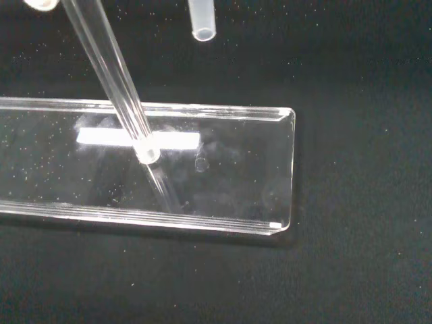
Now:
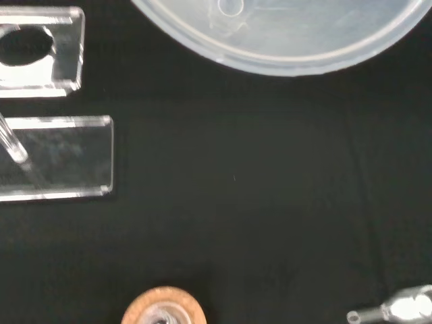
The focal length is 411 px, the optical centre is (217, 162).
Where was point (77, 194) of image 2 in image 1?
[230, 229]
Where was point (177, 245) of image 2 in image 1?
out of view
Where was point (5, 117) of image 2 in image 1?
[140, 100]
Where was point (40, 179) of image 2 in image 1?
[175, 196]
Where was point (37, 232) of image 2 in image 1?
[158, 285]
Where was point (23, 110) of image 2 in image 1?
[163, 92]
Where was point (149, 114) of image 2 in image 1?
[355, 109]
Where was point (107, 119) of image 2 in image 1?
[286, 111]
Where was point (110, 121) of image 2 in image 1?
[290, 114]
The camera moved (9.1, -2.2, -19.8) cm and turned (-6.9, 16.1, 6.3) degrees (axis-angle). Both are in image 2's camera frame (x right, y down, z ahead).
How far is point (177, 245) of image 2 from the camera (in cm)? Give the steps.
In image 1: out of view, so can't triangulate
Depth ≈ 44.2 cm
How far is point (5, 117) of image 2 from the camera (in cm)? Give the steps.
In image 1: (140, 100)
Lens distortion: small
Corrected for the turn = (140, 100) rotated by (6.9, -16.1, -6.3) degrees = (-4, 56)
Parallax in y = 56 - 117 = -61 px
Pixels from centre = 56 - 162 = -106 px
Depth = (focal length * move down - pixels from centre * move ahead) / parallax = (411 * (-2.2) - (-106) * (-19.8)) / (-61) = (-904.2 - 2098.8) / (-61) = -3003 / (-61) = 49.2 cm
